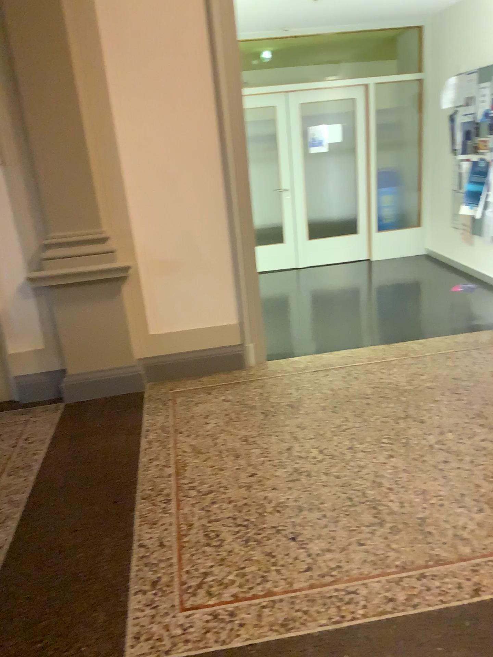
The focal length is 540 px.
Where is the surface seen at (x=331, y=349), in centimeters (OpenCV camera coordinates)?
(67, 22, 425)

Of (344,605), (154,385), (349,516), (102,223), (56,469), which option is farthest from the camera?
(154,385)

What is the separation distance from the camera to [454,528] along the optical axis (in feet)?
7.17

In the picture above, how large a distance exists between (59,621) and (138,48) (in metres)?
3.06

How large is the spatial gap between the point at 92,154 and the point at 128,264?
74 cm

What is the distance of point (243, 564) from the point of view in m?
2.10

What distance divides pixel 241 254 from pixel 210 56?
127 centimetres

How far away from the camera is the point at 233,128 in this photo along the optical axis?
139 inches

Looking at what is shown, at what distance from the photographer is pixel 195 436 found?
3.10 m

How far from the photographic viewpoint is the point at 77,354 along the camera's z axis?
12.2 ft

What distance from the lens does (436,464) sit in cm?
261

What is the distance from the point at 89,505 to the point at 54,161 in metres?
2.09

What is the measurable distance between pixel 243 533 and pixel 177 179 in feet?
7.51

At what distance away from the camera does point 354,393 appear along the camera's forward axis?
3439 mm

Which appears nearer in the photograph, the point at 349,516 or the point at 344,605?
the point at 344,605

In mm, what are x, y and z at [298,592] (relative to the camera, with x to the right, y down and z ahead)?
(188, 974, 1950)

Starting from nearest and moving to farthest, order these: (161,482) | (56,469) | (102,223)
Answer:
(161,482)
(56,469)
(102,223)

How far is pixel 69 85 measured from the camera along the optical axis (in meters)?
3.30

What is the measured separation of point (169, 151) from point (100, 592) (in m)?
2.59

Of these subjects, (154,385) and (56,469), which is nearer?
(56,469)

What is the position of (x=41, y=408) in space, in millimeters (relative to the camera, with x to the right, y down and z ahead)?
(-1378, 586, 3670)

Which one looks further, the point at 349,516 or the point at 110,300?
the point at 110,300

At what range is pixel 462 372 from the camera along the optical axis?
11.6 feet
